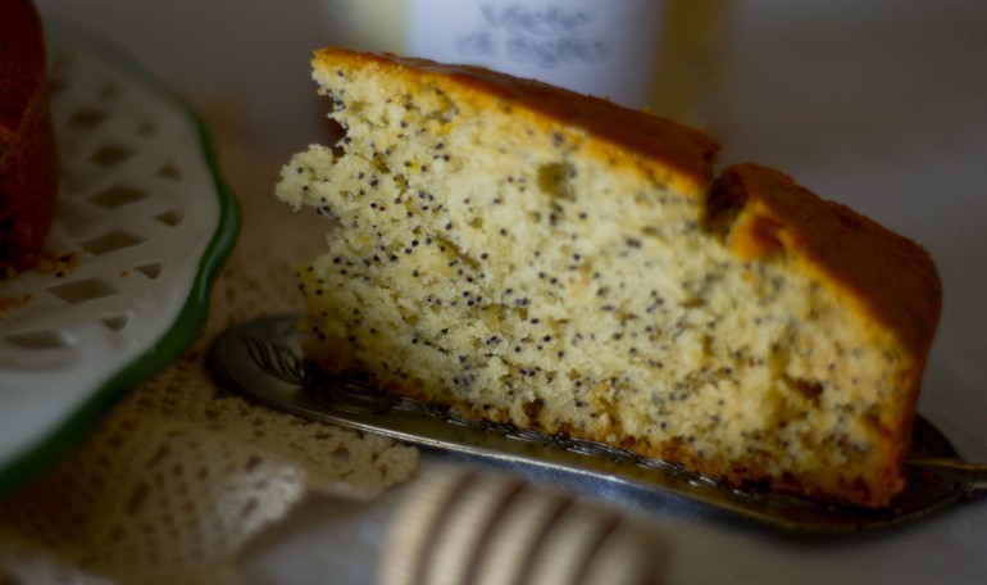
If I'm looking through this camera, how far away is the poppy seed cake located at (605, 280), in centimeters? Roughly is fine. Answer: Maybe 26 cm.
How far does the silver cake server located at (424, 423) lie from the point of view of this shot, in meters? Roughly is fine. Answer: I'd estimate 0.28 m.
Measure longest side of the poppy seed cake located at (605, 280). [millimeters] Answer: Best guess, 112 mm.
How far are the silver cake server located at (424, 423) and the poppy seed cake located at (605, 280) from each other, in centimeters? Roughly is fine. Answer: That's roughly 4 cm.
